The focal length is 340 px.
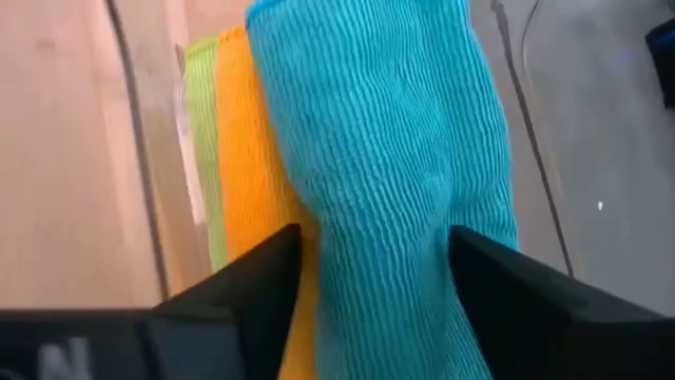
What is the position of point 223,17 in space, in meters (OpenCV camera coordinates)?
(-0.066, -0.099, 0.195)

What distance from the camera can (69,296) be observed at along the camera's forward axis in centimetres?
14.8

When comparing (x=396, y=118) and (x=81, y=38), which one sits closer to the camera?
(x=396, y=118)

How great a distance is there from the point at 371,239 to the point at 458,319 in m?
0.038

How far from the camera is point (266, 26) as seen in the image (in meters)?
0.097

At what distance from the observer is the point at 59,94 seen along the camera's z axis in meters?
0.159

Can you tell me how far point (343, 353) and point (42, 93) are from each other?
175mm

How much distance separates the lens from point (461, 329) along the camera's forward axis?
0.327 feet

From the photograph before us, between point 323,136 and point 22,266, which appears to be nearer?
point 323,136

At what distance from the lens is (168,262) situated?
16.4 centimetres

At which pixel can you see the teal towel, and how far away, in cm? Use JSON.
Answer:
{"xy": [368, 148], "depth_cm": 8.9}

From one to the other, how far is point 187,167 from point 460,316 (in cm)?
14.3

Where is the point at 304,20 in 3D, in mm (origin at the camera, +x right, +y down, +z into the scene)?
(-9, -46, 92)

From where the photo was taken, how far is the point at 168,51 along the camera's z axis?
0.591ft

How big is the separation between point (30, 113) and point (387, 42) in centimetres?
16.3

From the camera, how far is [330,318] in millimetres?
95

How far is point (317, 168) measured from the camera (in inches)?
3.60

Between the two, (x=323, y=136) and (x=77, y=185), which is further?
(x=77, y=185)
